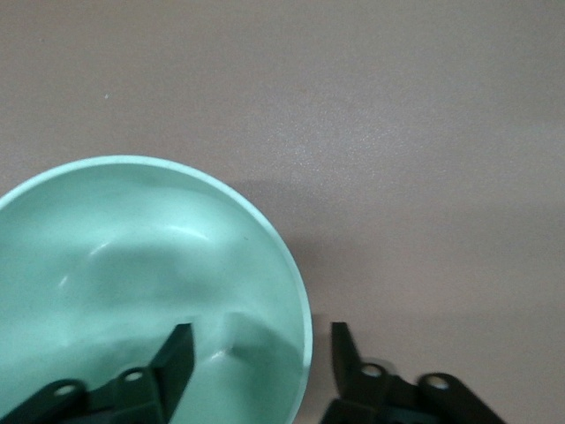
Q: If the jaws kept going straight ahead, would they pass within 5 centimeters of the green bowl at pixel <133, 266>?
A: no
